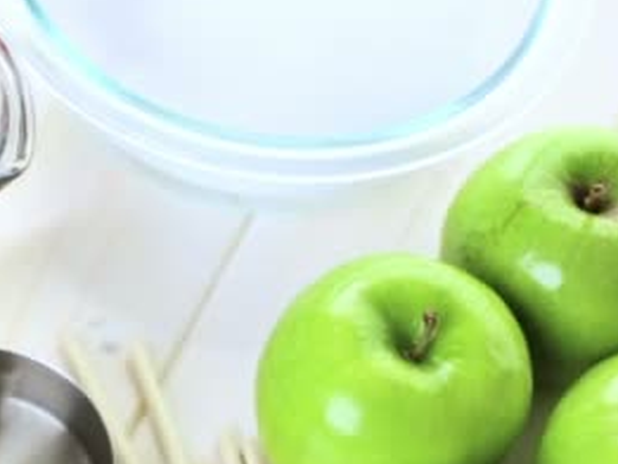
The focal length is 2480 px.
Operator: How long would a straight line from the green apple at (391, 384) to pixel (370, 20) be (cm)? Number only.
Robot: 15.9
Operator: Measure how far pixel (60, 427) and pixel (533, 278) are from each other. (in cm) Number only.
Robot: 14.0
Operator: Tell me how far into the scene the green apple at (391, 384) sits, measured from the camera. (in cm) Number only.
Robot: 65.1
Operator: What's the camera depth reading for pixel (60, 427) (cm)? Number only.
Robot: 71.5
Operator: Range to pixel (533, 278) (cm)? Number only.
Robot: 68.2
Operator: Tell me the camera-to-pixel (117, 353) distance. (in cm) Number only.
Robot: 73.6
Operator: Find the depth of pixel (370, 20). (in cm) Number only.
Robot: 76.4
